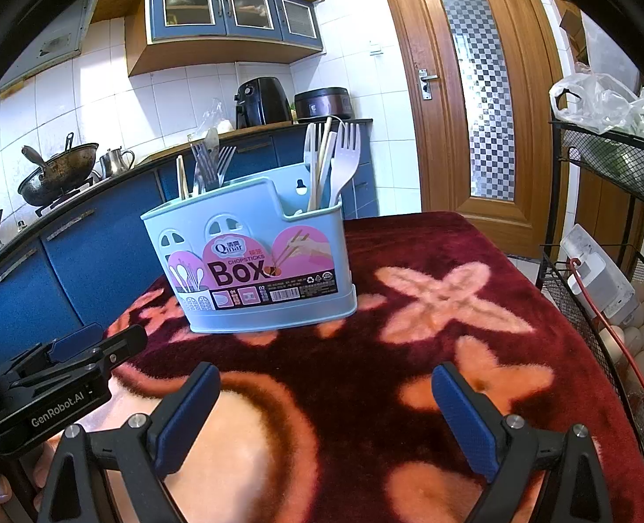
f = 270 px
depth of the wooden chopstick located at column 320, row 165 (cm) ... 24.3
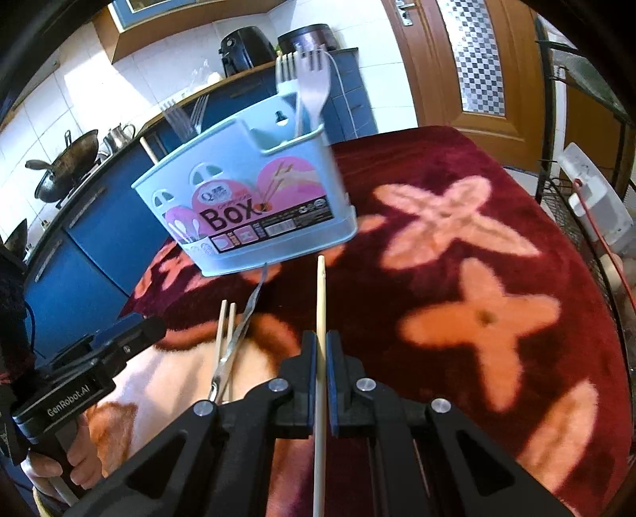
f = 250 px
depth of the chopstick located at column 321, row 302 (cm) ... 13.5
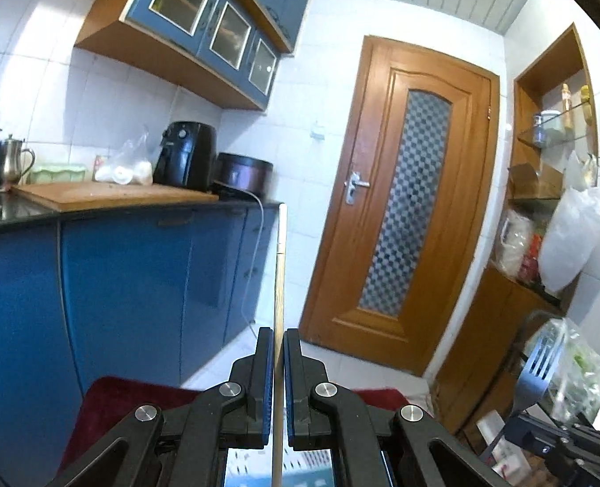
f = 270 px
depth of point column 230, row 84 (cm) ... 109.0
